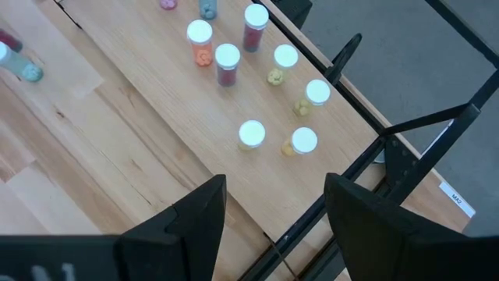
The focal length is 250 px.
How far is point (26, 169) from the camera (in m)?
0.322
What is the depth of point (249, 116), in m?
0.321
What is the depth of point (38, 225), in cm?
31.3
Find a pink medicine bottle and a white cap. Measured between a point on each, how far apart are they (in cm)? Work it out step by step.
Pink medicine bottle: at (255, 12), depth ≈ 27.6 cm
White cap: at (304, 139), depth ≈ 25.9 cm
Difference across the image ≈ 14.8 cm
Depth difference = 27.6 - 25.9 = 1.7 cm
Total distance = sqrt(difference across the image^2 + depth difference^2) = sqrt(14.8^2 + 1.7^2) = 14.9 cm
